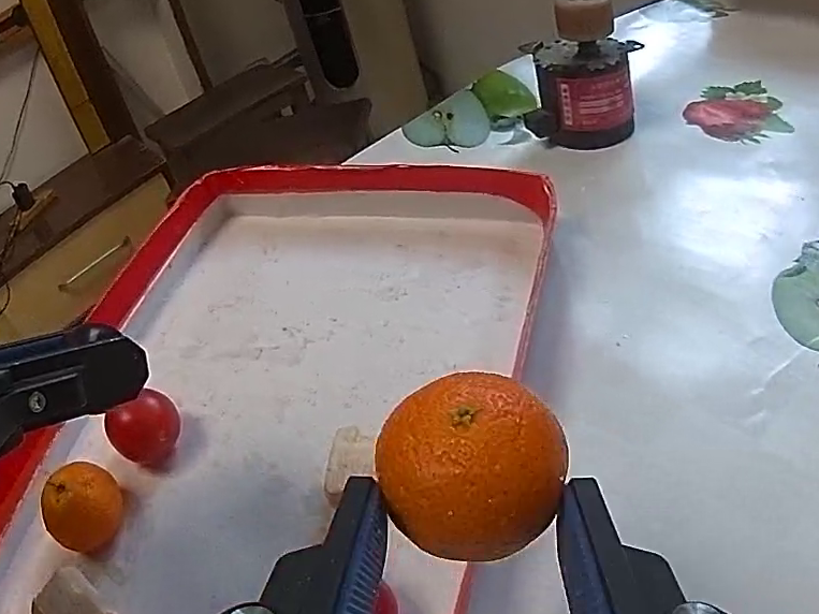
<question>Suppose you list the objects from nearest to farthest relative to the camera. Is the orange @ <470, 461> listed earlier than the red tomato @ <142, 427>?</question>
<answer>yes</answer>
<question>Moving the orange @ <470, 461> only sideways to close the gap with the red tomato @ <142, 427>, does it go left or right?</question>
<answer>left</answer>
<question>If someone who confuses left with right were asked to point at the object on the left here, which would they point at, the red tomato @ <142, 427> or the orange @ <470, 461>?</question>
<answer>the orange</answer>
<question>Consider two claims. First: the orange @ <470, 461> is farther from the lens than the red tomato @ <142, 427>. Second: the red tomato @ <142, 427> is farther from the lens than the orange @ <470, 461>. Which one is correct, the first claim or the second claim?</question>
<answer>the second claim</answer>
